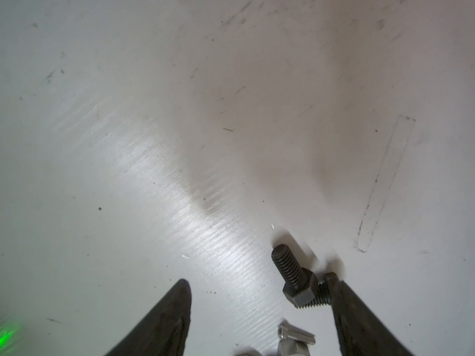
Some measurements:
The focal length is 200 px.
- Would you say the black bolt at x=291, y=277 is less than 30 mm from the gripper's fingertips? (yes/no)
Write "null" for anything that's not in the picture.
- No
